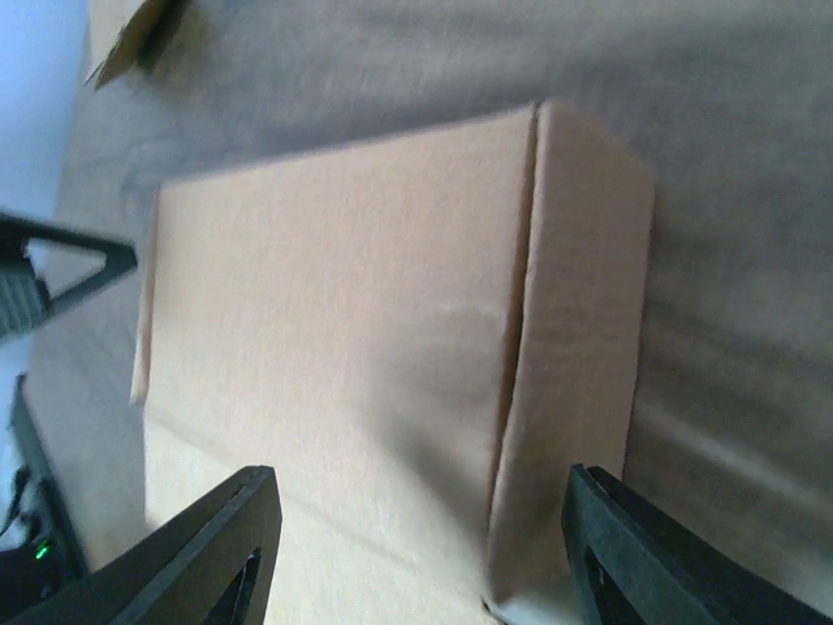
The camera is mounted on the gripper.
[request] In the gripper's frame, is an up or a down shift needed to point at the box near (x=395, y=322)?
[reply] up
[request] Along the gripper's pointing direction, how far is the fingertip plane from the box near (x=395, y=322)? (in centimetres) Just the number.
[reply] 2.6
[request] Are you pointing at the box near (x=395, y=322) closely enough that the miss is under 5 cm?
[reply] yes
